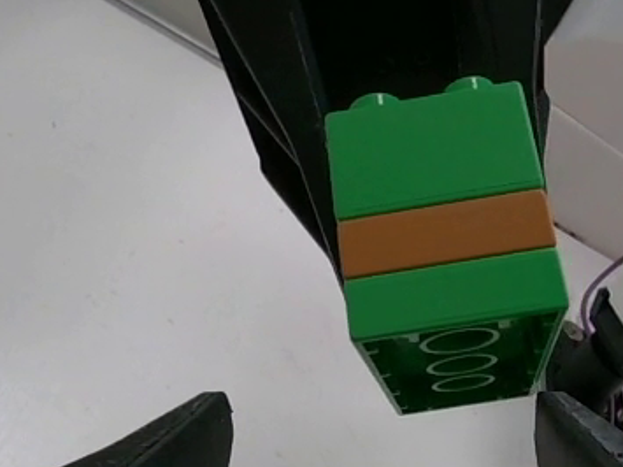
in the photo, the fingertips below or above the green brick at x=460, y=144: Below
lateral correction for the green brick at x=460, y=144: Right: 1.4 centimeters
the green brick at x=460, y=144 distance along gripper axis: 0.5 centimeters
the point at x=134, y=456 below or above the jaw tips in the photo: Below
